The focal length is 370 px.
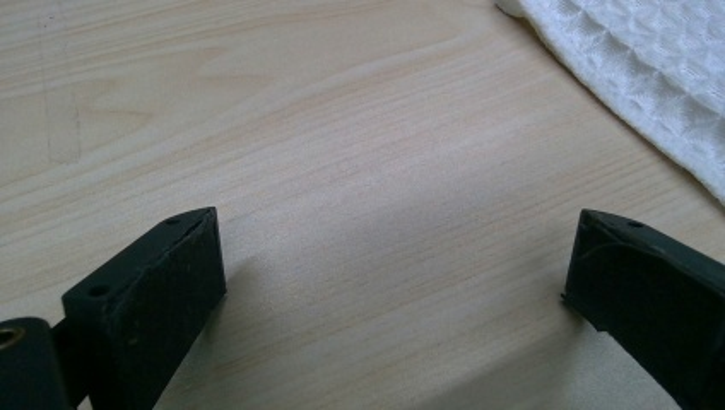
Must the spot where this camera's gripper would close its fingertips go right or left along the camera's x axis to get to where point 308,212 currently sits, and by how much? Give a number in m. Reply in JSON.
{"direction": "left", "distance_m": 0.025}

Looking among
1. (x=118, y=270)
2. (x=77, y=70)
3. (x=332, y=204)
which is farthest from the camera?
(x=77, y=70)

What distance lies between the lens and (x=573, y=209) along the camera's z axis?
10.5 centimetres

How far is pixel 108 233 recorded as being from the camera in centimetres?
10.2

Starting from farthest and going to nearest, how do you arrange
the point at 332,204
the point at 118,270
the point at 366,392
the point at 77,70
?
the point at 77,70
the point at 332,204
the point at 366,392
the point at 118,270

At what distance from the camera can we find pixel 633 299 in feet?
0.22

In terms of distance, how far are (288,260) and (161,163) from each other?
0.05 m

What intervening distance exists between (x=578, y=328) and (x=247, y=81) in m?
0.12

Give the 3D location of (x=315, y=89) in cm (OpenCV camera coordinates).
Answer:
(-1.5, -3.9, 12.7)

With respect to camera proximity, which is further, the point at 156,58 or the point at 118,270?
the point at 156,58

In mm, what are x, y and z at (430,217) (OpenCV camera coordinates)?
(19, 4, 104)

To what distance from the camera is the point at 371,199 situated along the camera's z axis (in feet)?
0.35

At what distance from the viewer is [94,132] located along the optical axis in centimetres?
11.9

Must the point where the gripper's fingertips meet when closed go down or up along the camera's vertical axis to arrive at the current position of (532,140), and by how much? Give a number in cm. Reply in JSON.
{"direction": "up", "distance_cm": 2.7}

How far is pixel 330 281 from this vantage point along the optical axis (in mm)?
95

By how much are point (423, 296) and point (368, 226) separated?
0.02 meters

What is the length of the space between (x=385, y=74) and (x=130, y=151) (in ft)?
0.28

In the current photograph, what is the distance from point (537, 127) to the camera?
11.9 cm

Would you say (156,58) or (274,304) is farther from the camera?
(156,58)

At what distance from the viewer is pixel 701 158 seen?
0.11m

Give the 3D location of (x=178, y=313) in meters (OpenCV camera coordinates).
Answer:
(-0.034, 0.020, 0.068)

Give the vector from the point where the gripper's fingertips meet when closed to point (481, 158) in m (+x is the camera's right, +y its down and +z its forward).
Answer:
(0.026, -0.021, 0.001)

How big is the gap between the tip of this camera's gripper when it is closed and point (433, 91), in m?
0.05

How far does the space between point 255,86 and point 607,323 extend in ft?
0.40

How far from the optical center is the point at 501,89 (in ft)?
0.41

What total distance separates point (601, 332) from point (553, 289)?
14 millimetres

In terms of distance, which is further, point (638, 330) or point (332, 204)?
point (332, 204)
